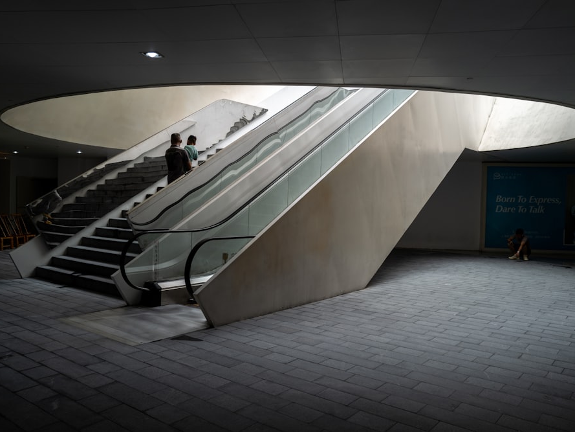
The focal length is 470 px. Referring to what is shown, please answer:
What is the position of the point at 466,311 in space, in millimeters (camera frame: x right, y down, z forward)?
(2588, 1383, 6829)

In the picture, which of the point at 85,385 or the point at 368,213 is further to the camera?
the point at 368,213

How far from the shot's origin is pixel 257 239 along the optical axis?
6209 millimetres

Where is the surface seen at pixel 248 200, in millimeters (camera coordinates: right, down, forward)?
(-619, -248, 7517)

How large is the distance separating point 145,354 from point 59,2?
3114mm

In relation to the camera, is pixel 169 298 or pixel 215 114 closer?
pixel 169 298

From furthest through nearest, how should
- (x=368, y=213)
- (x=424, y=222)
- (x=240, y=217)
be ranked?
(x=424, y=222) > (x=368, y=213) > (x=240, y=217)

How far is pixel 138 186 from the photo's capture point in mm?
10656

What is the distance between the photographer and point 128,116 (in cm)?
1392

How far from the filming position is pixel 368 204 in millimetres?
8288

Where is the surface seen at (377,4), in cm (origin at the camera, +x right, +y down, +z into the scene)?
(64, -152, 338)

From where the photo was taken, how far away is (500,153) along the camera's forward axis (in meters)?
13.1

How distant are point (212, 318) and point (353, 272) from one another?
322 centimetres

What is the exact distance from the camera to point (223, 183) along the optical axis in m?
8.14

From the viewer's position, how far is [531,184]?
14740 mm

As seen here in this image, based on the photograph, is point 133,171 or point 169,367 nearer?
point 169,367

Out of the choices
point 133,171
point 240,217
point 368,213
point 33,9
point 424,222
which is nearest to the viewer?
point 33,9

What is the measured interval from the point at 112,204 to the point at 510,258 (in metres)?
10.6

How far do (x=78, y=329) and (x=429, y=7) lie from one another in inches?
187

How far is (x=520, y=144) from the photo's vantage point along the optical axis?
11.5m

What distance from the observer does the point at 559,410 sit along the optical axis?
11.7 feet

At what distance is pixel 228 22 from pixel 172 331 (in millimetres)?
3368

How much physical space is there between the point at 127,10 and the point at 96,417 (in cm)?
297
